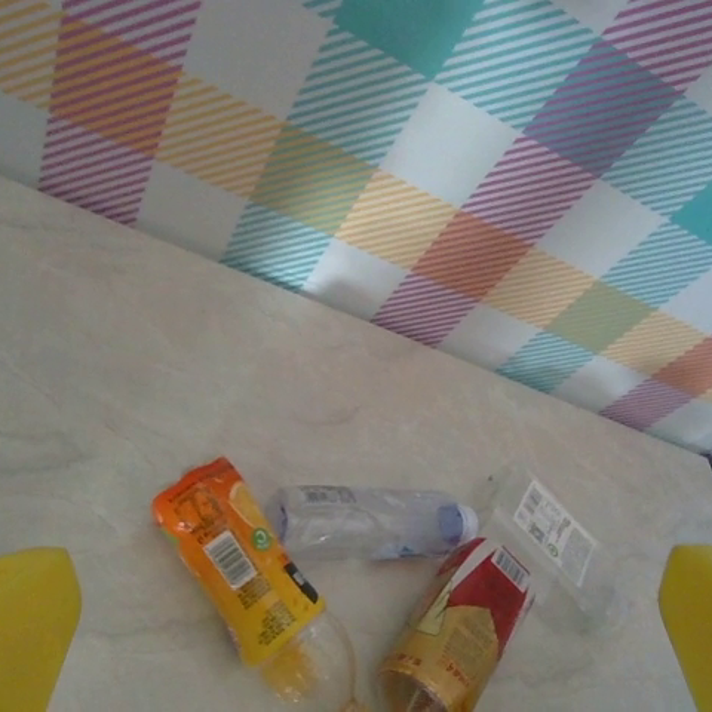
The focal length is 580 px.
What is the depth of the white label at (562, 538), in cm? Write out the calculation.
True span ≈ 8.1 cm
Endpoints: (524, 498), (586, 564)
Span in pixels = √((586 − 524)² + (564 − 498)²) = 91 px
Depth = focal length × true span ÷ span in pixels = 580 × 8.1 ÷ 91 = 51.6 cm
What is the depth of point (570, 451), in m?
0.690
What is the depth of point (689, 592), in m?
0.087
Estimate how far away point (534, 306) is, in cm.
63.4
